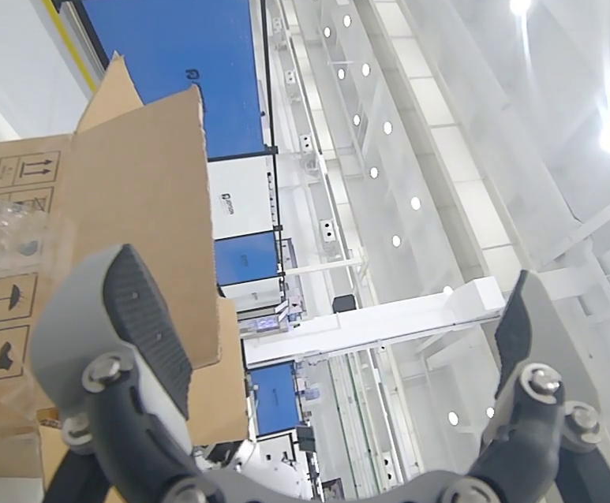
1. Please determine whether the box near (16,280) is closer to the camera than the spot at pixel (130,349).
no
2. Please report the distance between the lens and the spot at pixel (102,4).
7.0 ft.
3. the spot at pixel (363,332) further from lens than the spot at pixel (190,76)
yes
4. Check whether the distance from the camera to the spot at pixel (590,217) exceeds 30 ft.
no
